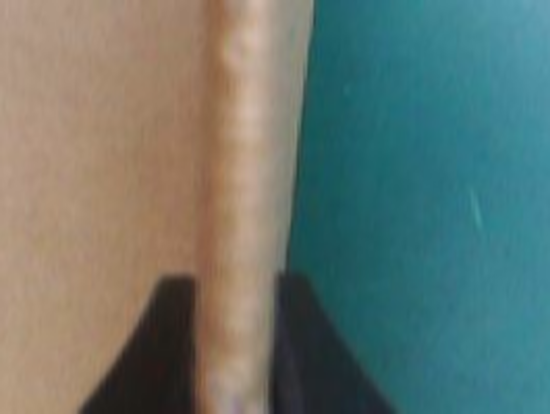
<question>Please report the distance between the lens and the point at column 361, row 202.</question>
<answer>Approx. 22.4cm.</answer>
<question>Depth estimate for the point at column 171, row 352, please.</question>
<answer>Approx. 10.0cm.</answer>
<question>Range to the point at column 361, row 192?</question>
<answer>Approx. 22.3cm.</answer>
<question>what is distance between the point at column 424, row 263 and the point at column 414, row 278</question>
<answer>Approx. 0.4cm.</answer>
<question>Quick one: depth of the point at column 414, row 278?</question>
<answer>Approx. 22.6cm.</answer>
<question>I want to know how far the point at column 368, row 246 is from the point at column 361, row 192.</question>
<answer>Approx. 1.2cm.</answer>
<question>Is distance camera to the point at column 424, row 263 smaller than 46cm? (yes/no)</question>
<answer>Yes.</answer>
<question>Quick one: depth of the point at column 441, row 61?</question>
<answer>Approx. 21.3cm.</answer>
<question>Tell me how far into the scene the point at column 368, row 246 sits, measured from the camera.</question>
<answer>Approx. 22.6cm.</answer>
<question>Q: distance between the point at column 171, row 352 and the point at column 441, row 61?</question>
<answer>Approx. 13.0cm.</answer>
